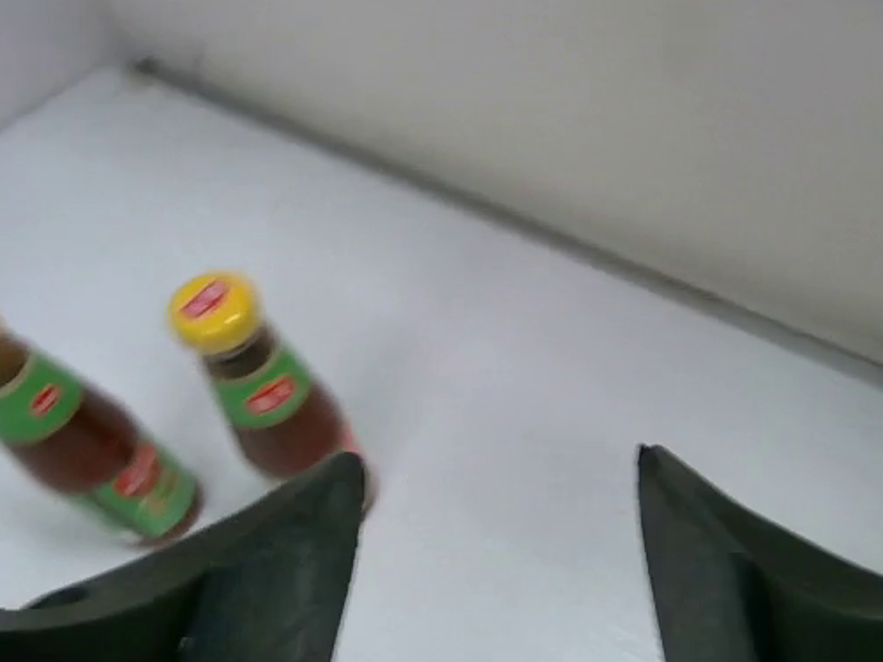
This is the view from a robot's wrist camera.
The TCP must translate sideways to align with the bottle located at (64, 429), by 20 centimetres left.
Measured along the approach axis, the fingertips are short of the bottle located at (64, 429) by 10 centimetres.
